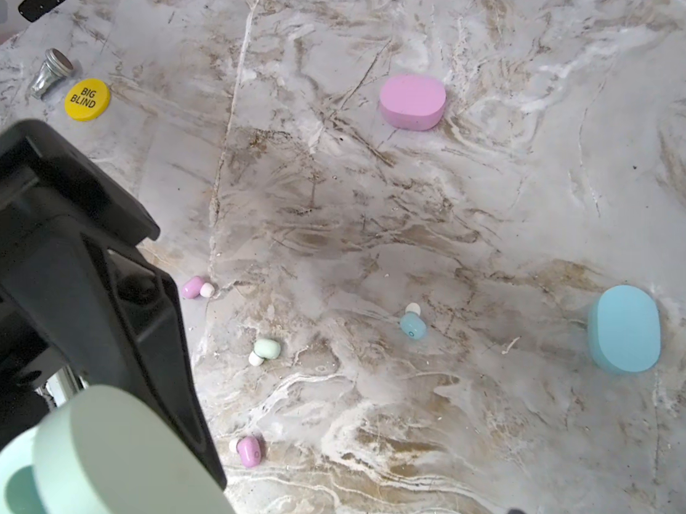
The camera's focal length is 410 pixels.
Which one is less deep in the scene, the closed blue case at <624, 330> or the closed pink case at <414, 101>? The closed blue case
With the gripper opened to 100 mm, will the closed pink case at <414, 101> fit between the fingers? Yep
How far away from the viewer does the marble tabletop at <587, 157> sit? Approx. 358 mm
